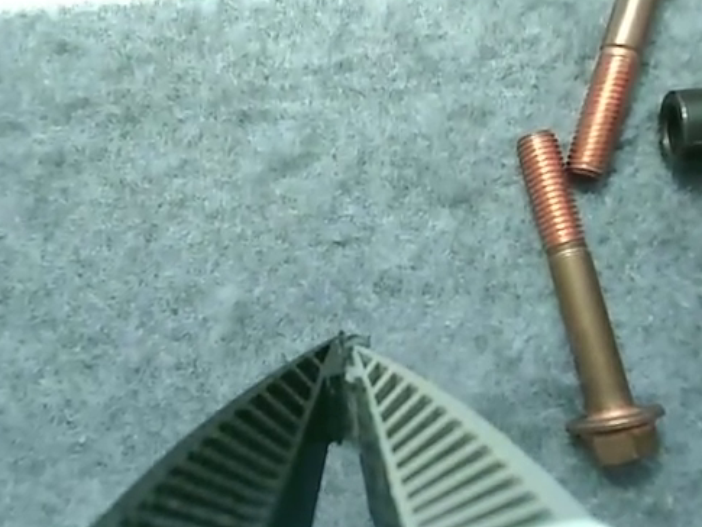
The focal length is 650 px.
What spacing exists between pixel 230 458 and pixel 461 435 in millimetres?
35

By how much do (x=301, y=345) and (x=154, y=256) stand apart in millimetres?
45

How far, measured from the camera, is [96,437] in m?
0.166

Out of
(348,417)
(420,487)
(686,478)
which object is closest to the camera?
(420,487)

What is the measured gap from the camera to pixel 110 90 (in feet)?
0.575

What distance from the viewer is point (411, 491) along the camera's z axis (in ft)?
0.297

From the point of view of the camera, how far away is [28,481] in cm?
16.7

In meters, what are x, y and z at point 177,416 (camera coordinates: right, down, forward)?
(-0.043, 0.038, 0.163)

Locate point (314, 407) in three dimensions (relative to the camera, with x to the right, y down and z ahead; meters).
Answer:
(-0.006, 0.025, 0.112)

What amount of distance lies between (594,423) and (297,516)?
69 millimetres

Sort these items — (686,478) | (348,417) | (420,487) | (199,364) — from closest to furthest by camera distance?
(420,487)
(348,417)
(686,478)
(199,364)

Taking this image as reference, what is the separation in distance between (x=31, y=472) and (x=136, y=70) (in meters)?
0.106

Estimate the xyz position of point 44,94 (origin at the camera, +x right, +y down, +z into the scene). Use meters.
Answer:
(-0.082, -0.045, 0.178)

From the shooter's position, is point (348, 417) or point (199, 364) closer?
point (348, 417)

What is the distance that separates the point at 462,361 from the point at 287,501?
0.231 ft

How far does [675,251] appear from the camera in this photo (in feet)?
0.486

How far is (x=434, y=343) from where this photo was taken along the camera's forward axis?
0.155 metres

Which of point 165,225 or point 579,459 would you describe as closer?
point 579,459

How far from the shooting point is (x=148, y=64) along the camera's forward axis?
0.174m

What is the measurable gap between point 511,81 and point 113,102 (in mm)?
103

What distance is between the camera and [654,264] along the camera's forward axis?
0.149 metres

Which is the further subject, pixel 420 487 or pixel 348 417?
pixel 348 417

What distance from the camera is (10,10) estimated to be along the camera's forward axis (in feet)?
0.599
